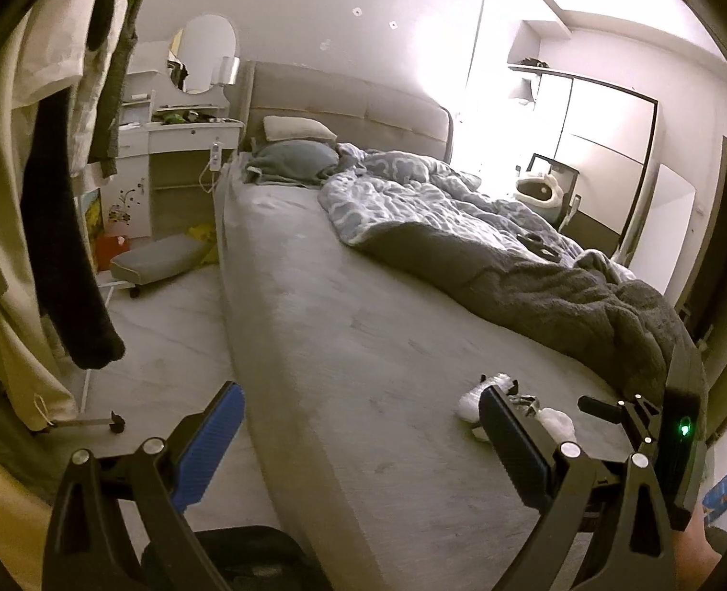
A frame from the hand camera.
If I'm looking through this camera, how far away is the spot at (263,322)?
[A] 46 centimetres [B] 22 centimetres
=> A
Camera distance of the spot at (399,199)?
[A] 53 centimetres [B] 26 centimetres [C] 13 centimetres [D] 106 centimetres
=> D
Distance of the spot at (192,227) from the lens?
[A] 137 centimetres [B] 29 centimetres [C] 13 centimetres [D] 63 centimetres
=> A
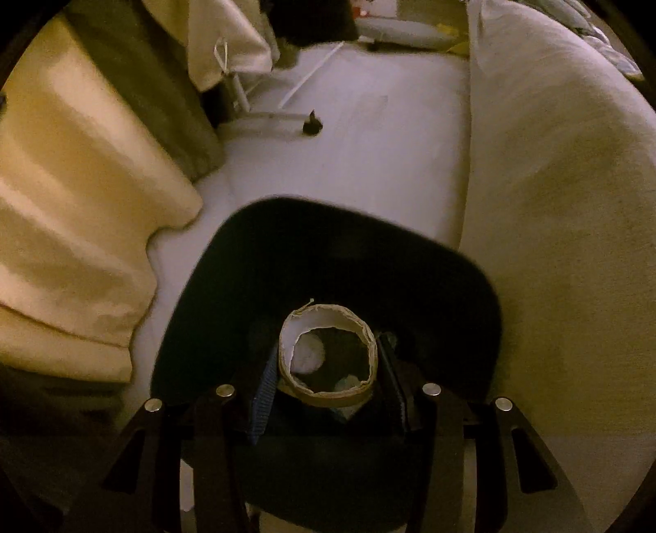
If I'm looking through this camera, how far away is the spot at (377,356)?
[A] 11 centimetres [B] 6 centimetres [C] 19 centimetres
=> A
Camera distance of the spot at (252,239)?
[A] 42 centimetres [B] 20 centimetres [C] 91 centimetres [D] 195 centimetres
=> B
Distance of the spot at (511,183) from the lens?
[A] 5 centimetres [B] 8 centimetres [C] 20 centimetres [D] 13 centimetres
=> C
